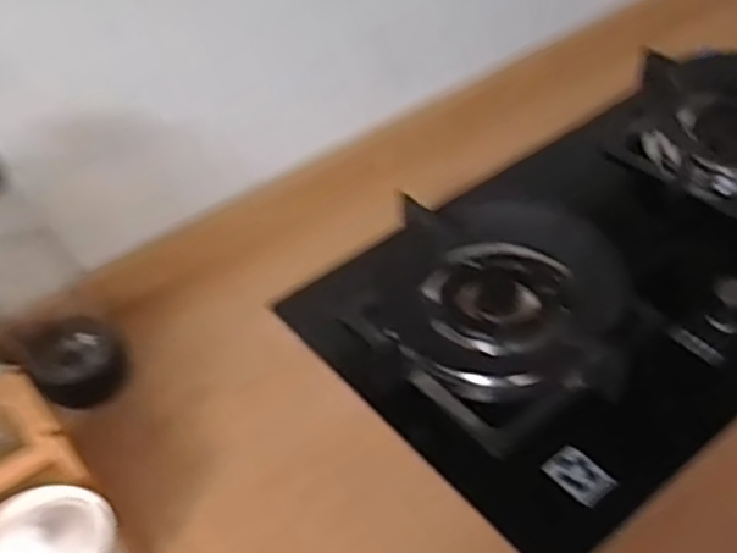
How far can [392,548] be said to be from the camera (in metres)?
0.61

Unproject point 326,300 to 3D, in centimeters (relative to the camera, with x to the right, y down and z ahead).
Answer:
(-4.1, 2.6, 79.2)

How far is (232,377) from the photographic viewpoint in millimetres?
766

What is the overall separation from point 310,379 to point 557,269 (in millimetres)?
272

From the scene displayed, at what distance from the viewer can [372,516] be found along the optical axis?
0.63m

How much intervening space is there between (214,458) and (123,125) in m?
0.32

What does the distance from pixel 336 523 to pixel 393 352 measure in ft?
0.59

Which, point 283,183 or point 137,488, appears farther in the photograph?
point 283,183

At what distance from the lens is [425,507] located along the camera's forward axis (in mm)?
624

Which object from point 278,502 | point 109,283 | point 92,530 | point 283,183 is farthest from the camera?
point 283,183

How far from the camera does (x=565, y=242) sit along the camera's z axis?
0.80 meters

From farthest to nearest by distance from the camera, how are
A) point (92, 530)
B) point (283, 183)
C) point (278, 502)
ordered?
point (283, 183)
point (278, 502)
point (92, 530)

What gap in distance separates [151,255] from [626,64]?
1.922ft

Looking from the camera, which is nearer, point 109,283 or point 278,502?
point 278,502

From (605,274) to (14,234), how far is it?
53.1 cm

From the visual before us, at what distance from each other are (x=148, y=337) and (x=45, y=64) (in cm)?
25.4

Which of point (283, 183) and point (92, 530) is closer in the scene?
point (92, 530)

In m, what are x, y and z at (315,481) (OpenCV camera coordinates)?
(-0.045, 0.177, 0.664)

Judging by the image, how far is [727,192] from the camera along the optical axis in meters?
0.91

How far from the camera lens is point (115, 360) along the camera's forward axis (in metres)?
0.77

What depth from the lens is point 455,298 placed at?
2.483 feet

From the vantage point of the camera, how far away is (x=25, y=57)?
69.1 cm

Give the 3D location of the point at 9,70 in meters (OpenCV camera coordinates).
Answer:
(-0.289, -0.164, 0.682)
